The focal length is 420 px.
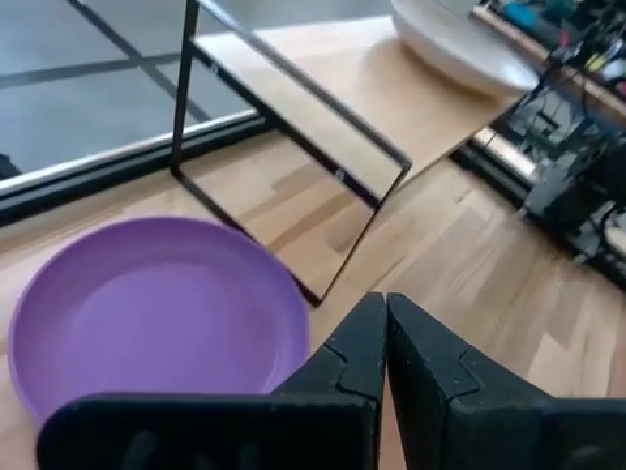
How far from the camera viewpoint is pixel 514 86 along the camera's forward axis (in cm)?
43.4

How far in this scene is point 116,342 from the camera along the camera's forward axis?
0.31m

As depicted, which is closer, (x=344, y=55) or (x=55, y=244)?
(x=55, y=244)

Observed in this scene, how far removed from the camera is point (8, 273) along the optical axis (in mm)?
319

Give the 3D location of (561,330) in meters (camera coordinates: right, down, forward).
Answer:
(0.300, 0.116, 0.482)

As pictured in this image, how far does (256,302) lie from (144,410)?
1.081 ft

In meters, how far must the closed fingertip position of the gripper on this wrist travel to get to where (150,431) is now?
0.08

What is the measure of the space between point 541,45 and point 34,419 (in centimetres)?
177.1

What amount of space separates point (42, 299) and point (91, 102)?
1.69 m

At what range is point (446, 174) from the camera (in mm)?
629

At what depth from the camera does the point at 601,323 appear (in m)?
0.52

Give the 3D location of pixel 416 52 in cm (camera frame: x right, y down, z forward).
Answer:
(12.2, -21.3, 48.5)

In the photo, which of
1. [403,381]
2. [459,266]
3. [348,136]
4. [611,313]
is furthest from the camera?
[611,313]

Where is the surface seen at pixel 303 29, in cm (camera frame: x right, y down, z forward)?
(-0.9, -20.1, 41.6)

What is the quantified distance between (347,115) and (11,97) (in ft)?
5.90

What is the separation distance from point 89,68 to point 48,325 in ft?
6.26

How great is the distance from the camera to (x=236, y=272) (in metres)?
0.37

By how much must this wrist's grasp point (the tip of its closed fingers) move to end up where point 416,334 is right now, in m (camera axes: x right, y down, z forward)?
(0.000, -0.001, -0.030)

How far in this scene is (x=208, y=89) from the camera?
6.813 feet

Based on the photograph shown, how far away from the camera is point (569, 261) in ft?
1.93

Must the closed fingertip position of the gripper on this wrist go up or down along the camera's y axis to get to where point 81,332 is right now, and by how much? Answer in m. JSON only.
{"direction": "down", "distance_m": 0.048}

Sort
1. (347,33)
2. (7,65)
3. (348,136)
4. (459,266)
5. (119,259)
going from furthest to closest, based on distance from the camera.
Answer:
(7,65) → (459,266) → (347,33) → (119,259) → (348,136)

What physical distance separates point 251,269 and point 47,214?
0.17 metres

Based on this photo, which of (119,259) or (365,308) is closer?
(365,308)

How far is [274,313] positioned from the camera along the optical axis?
355 millimetres

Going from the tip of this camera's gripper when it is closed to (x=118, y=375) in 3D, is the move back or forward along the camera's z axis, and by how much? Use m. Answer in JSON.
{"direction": "forward", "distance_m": 0.190}

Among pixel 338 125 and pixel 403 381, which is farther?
pixel 338 125
